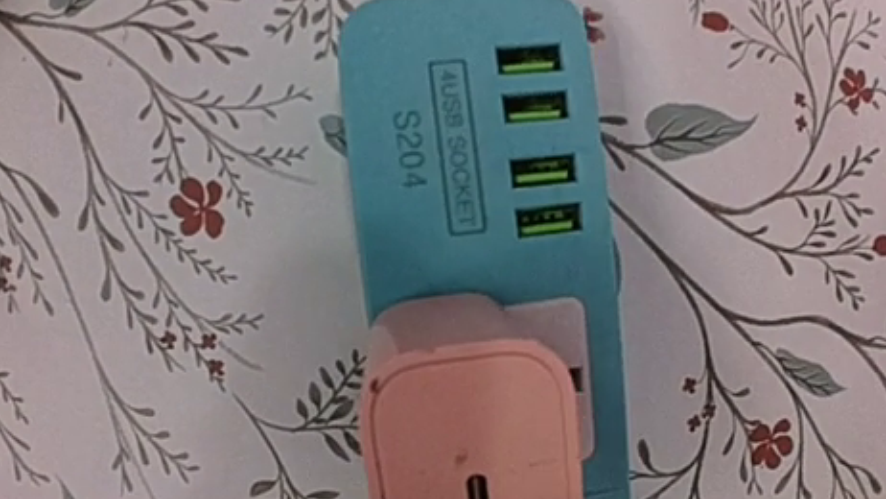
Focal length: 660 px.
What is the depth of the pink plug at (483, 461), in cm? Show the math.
Physical size ≈ 2.7 cm
Endpoints: (369, 472), (579, 453)
Apparent size = √((579 - 369)² + (472 - 453)²) = 211 px
Depth = focal length · physical size / apparent size = 660 · 2.7 / 211 = 8.4 cm
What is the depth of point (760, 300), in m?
0.164
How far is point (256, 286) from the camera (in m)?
0.146
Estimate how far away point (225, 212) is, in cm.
14.4
